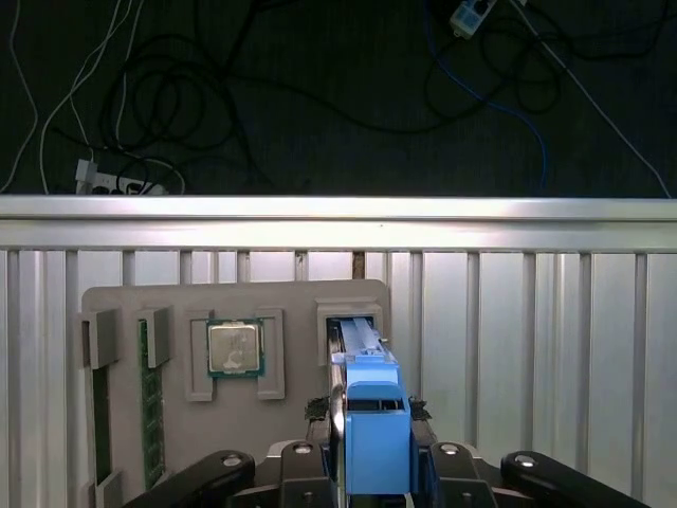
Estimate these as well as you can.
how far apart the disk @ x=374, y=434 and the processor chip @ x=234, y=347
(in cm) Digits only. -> 16.1
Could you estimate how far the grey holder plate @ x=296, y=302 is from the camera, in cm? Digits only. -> 28.2
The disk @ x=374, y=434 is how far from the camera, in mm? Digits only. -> 127
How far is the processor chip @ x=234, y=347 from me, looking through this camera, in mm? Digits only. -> 268
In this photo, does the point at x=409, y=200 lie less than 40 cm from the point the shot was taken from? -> yes
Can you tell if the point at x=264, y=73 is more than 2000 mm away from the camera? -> no
